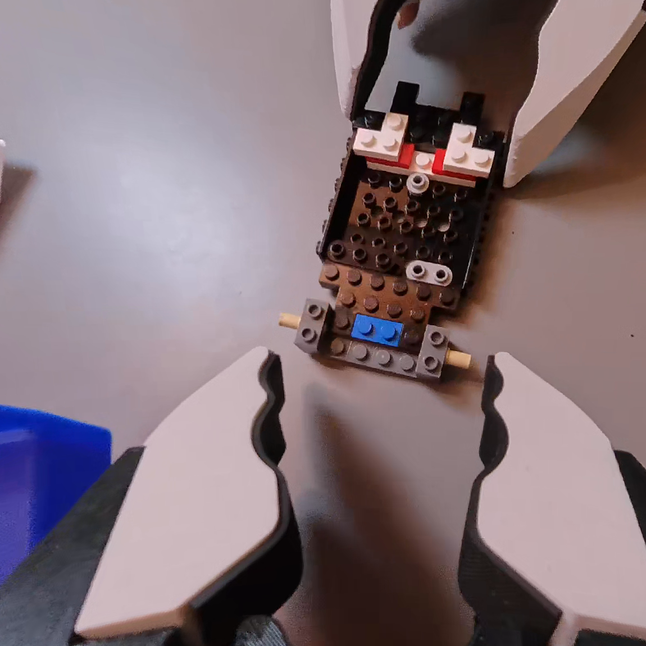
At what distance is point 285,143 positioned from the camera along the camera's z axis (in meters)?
0.195

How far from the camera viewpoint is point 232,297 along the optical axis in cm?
17.9

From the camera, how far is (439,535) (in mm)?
131

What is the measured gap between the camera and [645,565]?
57mm

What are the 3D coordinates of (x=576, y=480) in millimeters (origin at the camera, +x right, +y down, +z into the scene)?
(47, 29, 73)

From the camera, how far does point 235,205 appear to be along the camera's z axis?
0.629 feet

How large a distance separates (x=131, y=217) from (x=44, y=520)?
0.408ft

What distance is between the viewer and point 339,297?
16.0 centimetres

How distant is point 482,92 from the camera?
0.180m

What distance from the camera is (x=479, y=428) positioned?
0.455 ft

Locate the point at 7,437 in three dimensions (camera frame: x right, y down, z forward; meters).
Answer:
(-0.075, 0.029, 0.119)

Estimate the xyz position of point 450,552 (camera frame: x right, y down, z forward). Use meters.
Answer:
(0.041, 0.072, 0.128)

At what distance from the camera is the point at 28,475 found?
11.6cm

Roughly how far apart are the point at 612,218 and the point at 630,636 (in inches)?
5.56
